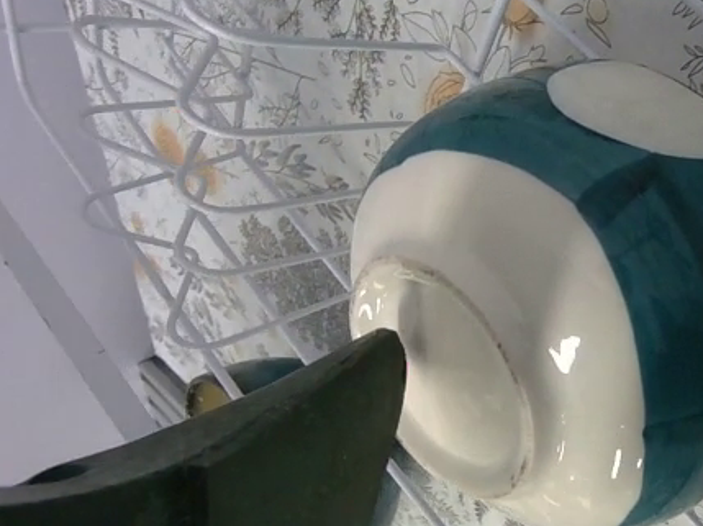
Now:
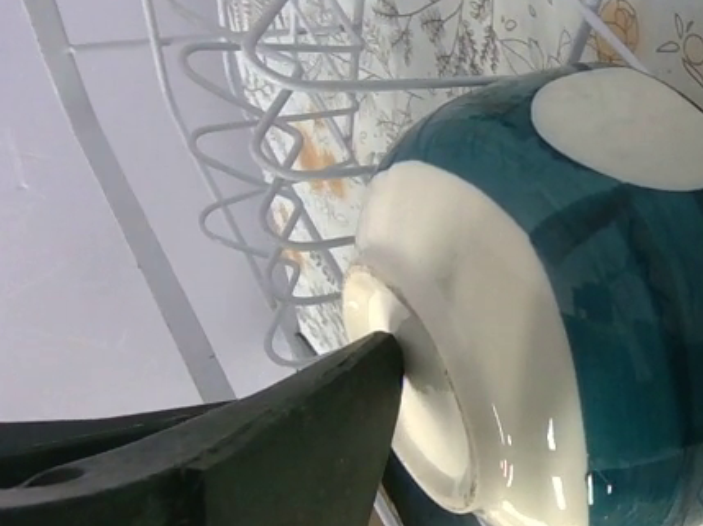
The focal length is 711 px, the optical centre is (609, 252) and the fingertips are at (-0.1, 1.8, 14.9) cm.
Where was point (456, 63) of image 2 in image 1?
[352, 40]
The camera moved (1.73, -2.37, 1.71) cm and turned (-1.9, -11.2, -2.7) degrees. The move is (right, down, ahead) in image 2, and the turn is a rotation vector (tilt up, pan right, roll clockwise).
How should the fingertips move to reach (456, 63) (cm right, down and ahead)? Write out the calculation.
Same point in image 1: (352, 40)
Lens distortion: small
Corrected for the turn = (352, 40) rotated by (1.9, 11.2, 2.7) degrees = (509, 17)
Parallax in x = 509 - 456 = 53 px
Pixels from centre = 509 - 609 = -100 px
Depth = (focal length * move right - pixels from centre * move ahead) / parallax = (711 * 1.73 - (-100) * 1.71) / 53 = (1230.03 - (-171)) / 53 = 1401.03 / 53 = 26.4 cm
Right of the camera = (x - centre x) * depth / focal length = (456 - 609) * 26.4 / 711 = -5.7 cm
Down from the camera = (y - centre y) * depth / focal length = (63 - 252) * 26.4 / 711 = -7.0 cm
From the fingertips = (right, down, depth) - fingertips = (-5.7, -7.0, 26.4) - (-0.1, 1.8, 14.9) = (-5.6, -8.8, 11.5) cm
Between the fingers? no
